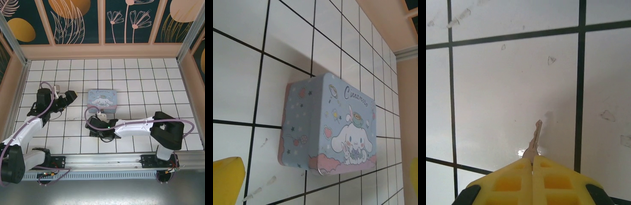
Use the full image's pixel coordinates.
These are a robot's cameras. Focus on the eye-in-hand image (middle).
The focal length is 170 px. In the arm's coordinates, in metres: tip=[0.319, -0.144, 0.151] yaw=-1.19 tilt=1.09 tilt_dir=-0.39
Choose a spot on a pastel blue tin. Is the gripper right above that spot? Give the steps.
Pastel blue tin: pixel (329, 124)
Going straight down, the gripper lands at: (218, 153)
Gap right in the picture ≈ 0.094 m
Gap up in the picture ≈ 0.036 m
Picture right, in the arm's axes = (cos(yaw), sin(yaw)) = (cos(-1.19), sin(-1.19)) = (0.372, -0.928)
Picture up, in the arm's axes = (-sin(yaw), cos(yaw)) = (0.928, 0.372)
Move = gap right * picture right + gap up * picture up = 0.094 * (0.372, -0.928) + 0.036 * (0.928, 0.372) = (0.068, -0.074) m
Goal = tip + move = (0.319, -0.144) + (0.068, -0.074) = (0.387, -0.218) m
Distance to move = sqrt(0.068^2 + (-0.074)^2) = 0.100 m
Lined up (within 0.02 m)? 0.100 >= 0.02, so no
